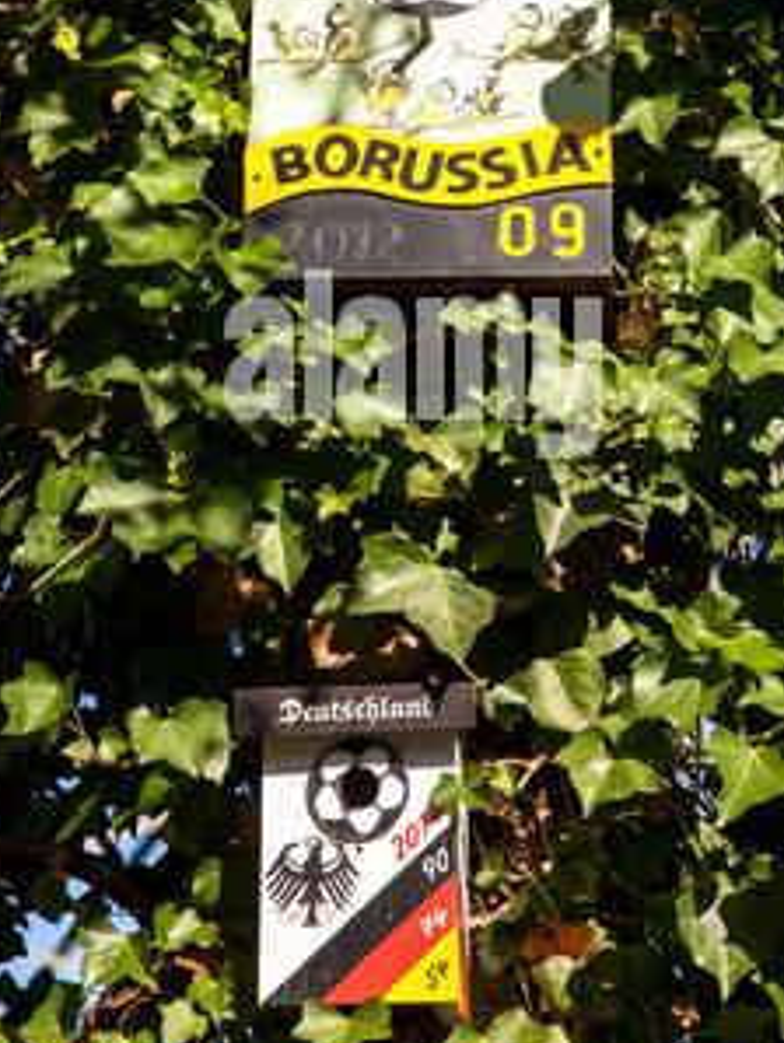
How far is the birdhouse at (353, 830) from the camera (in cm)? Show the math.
Endpoints: (353, 686), (353, 1006)
Actual span ≈ 34.9 cm
Span in the image = 1006 − 686 = 320 px
Focal length ≈ 1890 px
Depth = focal length × actual span ÷ span in the image = 1890 × 34.9 ÷ 320 = 206.1 cm
